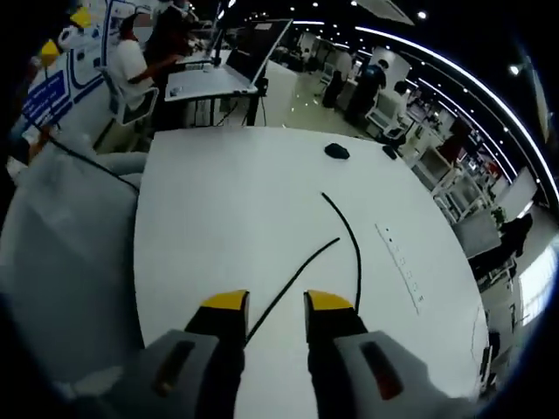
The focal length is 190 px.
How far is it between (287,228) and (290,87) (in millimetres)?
1882

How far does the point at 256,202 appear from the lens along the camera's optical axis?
0.398 m

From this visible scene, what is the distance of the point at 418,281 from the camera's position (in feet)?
1.225

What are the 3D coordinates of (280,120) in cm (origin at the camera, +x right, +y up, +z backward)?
(2.6, 110.6, -206.3)

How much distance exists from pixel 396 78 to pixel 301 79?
2.736m

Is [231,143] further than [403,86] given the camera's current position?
No

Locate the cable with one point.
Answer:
(291, 281)

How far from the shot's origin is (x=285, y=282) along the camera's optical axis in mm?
307

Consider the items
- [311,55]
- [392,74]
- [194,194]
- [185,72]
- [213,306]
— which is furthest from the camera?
[311,55]

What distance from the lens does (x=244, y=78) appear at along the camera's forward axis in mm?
448

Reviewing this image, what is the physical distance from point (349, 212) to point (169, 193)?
0.440 m

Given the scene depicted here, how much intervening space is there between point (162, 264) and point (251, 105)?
623 millimetres

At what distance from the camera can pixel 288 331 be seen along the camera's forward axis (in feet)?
0.834

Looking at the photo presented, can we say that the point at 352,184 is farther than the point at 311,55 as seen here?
No

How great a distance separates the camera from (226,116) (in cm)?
182.7

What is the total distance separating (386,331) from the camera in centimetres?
27.6

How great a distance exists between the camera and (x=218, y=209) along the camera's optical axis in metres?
0.361

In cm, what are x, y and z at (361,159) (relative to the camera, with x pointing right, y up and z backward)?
(33.0, 20.9, -66.7)
